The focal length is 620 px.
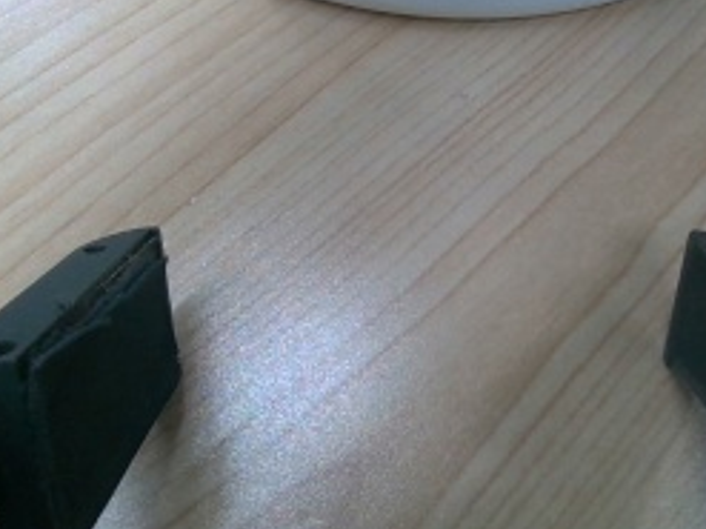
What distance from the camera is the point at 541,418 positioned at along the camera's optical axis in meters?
0.097

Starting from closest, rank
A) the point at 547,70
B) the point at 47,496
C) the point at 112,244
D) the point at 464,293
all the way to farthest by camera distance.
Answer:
the point at 47,496, the point at 112,244, the point at 464,293, the point at 547,70

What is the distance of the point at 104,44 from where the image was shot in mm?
133

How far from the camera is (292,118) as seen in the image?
12.4 centimetres

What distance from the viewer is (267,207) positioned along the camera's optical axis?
0.115 meters

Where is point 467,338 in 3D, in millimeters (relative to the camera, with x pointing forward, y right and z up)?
(103, 19, -12)

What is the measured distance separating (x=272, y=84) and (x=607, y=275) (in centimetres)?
7.5

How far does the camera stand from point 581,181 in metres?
0.116

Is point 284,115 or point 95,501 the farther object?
point 284,115

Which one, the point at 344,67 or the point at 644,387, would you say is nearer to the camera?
the point at 644,387

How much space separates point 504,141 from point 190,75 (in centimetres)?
6.5

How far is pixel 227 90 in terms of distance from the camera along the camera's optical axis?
0.417ft

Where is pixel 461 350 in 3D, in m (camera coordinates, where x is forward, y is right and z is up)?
(0.102, 0.018, -0.014)

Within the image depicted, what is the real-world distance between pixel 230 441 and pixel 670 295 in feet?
0.257

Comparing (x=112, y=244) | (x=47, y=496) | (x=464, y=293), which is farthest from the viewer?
(x=464, y=293)

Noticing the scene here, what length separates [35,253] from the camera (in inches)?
4.42

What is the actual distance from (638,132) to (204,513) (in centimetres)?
10.5

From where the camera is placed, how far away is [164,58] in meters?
0.131

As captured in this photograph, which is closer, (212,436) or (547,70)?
(212,436)

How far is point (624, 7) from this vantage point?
135mm

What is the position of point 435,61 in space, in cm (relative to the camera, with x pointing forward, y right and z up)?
(12.9, 1.7, 4.2)

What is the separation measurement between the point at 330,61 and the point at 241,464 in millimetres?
82

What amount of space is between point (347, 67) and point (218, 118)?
0.028 meters
